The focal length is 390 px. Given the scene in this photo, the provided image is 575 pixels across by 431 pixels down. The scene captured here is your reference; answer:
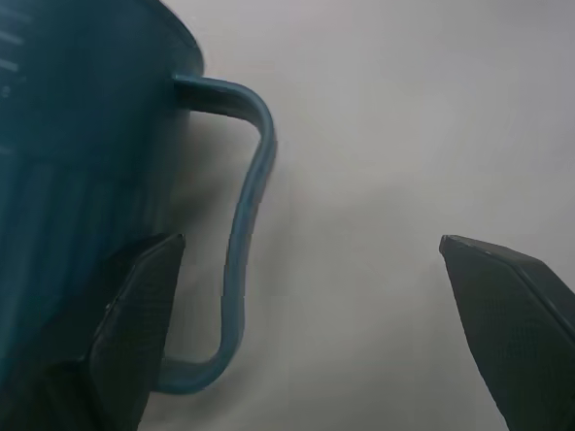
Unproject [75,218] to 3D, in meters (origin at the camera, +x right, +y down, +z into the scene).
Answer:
(-0.042, 0.001, 0.075)

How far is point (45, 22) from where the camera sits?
7.3cm

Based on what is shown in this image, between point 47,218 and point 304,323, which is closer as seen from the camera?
point 47,218

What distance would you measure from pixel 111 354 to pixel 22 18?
64 millimetres

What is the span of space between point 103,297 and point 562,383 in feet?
0.25

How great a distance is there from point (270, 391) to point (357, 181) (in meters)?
0.07

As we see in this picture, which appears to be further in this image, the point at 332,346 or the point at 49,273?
the point at 332,346

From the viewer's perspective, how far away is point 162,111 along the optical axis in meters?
0.09

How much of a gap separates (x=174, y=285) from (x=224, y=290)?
0.47 inches

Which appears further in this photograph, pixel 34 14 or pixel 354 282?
pixel 354 282

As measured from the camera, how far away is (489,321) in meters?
0.08

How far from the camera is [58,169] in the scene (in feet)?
0.24

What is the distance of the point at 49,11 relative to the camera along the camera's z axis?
0.241ft

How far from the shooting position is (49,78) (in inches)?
2.89

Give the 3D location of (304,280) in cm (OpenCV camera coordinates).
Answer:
(0.5, 2.1, 12.2)

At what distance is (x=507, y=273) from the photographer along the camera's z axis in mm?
72

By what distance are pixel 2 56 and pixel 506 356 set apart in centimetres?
11.0

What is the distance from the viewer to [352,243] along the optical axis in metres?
0.12

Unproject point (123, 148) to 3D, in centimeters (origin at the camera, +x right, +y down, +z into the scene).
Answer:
(-3.5, -1.5, 8.2)

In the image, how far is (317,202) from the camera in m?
0.13

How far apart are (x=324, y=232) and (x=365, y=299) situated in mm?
25
